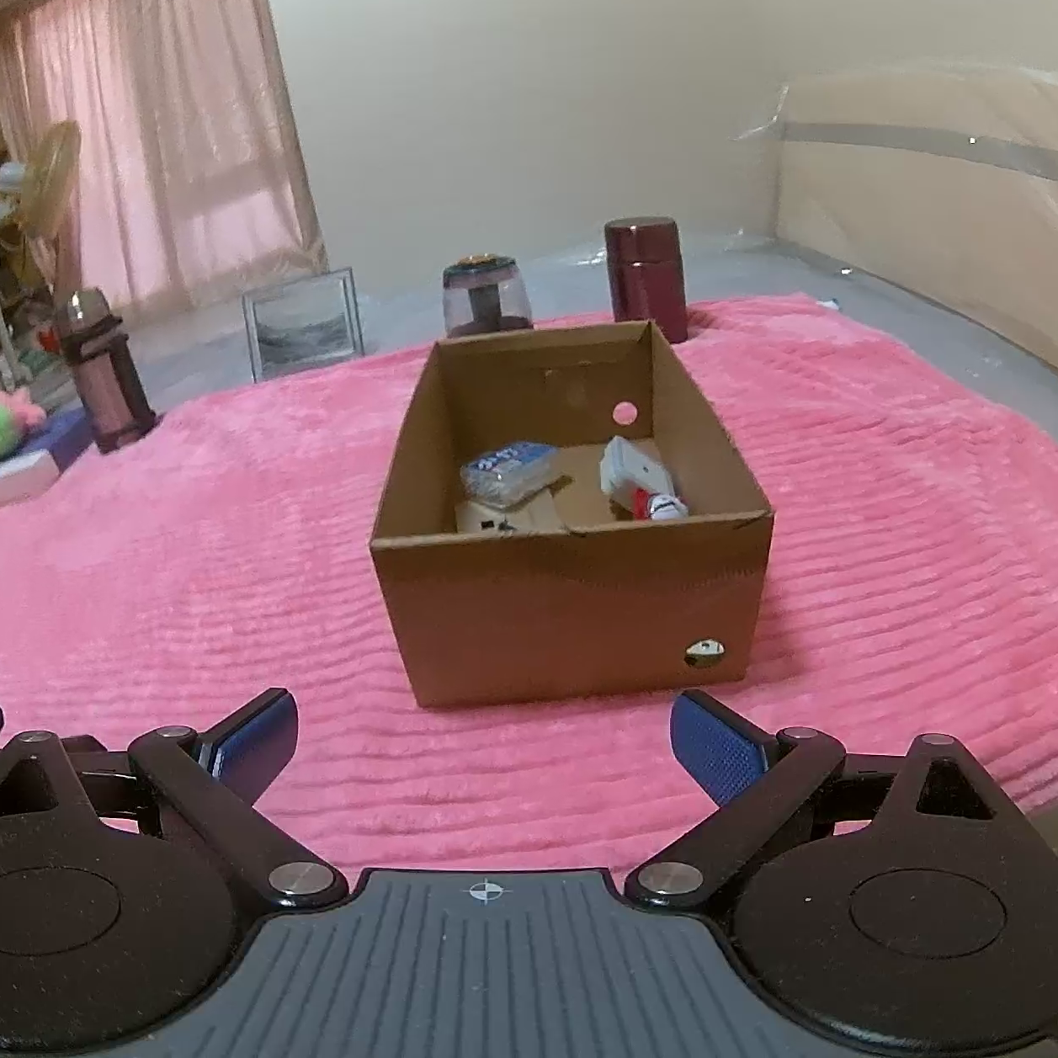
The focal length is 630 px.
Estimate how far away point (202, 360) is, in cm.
134.9
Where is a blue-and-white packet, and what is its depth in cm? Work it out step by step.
Position in the image: (508, 470)
Endpoints: (467, 495), (556, 457)
Size in the image = sqrt((556 - 467)**2 + (495 - 457)**2) = 97 px
Actual size ~ 8.8 cm
Distance = focal length * actual size / size in the image = 630 * 8.8 / 97 = 57.2 cm
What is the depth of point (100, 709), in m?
0.43
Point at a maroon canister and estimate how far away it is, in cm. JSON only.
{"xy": [647, 280], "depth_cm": 82.3}
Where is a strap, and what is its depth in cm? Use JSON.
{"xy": [104, 377], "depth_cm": 90.7}
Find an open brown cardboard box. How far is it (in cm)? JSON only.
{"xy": [571, 613], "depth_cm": 34.1}
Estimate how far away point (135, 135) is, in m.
1.79
